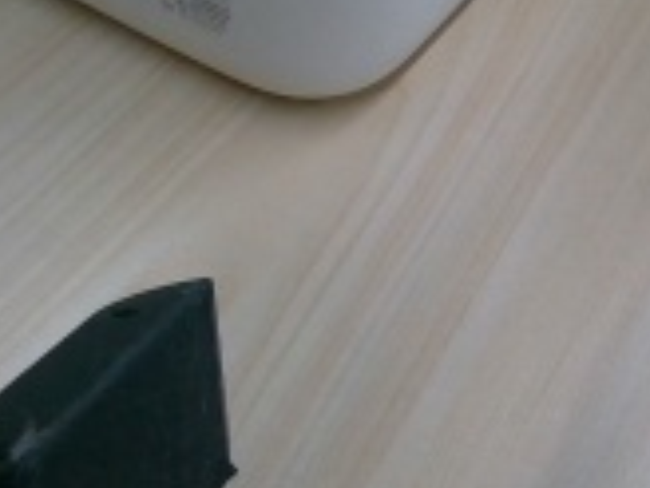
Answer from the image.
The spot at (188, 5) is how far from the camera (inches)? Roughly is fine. 8
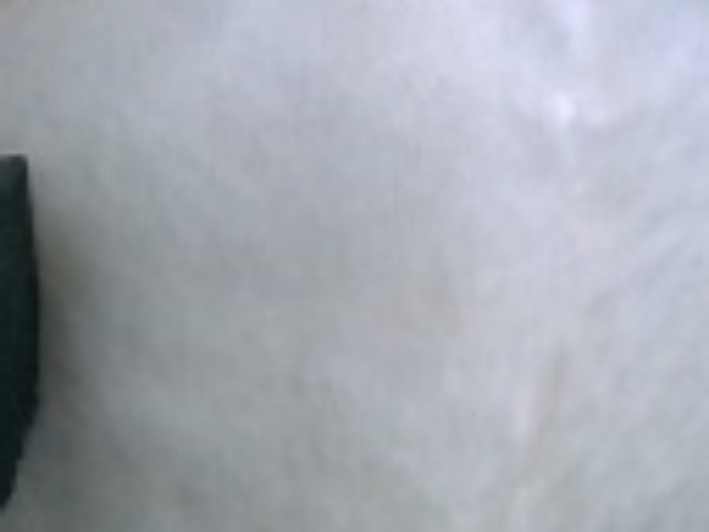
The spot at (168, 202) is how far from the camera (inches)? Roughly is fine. 4
